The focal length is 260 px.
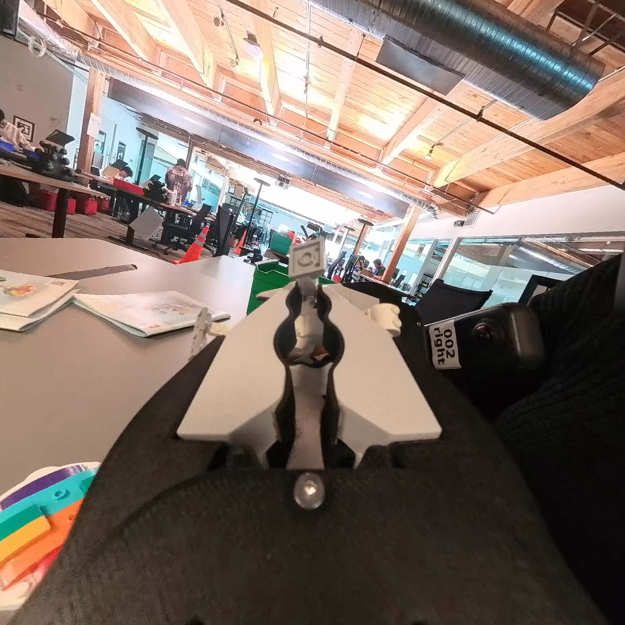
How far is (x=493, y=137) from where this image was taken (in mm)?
3745

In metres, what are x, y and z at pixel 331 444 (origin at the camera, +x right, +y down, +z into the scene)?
(0.017, 0.120, 0.237)

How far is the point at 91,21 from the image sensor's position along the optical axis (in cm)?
456.8

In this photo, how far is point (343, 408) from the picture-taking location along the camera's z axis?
70 mm

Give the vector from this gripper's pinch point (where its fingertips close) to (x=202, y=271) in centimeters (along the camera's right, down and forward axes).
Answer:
(-30.1, -9.7, 56.6)

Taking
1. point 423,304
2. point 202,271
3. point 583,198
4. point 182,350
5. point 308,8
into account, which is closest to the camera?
point 182,350

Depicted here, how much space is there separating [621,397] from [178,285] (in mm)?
617

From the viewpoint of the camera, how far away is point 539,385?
10.81 inches

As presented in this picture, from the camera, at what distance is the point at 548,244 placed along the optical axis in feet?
13.923

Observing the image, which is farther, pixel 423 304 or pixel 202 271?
pixel 423 304

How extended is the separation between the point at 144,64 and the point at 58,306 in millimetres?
6900

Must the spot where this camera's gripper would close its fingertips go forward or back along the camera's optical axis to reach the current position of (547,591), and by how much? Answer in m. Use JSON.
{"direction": "back", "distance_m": 0.113}

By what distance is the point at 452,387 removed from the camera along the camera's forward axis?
0.251 feet

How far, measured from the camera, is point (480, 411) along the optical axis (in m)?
0.331

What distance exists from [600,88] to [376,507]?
4.275 metres

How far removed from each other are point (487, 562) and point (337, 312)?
3.15 inches

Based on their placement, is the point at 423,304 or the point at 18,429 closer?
the point at 18,429

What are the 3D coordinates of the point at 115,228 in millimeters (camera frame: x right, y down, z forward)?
(-3452, -1472, 4585)

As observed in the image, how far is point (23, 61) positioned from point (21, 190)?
250.3 centimetres

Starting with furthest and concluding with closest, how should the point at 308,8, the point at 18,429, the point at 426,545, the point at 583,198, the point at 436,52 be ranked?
the point at 583,198
the point at 308,8
the point at 436,52
the point at 18,429
the point at 426,545

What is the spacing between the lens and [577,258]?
411.5cm

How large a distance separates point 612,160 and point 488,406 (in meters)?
4.928

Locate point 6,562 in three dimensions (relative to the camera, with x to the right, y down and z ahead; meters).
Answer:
(-0.124, 0.101, 0.106)

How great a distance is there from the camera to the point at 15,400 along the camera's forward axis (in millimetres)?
181

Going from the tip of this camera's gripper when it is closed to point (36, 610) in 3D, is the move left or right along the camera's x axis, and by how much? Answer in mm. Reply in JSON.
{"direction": "left", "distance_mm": 42}

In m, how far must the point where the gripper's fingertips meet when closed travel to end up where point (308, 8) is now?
4.232
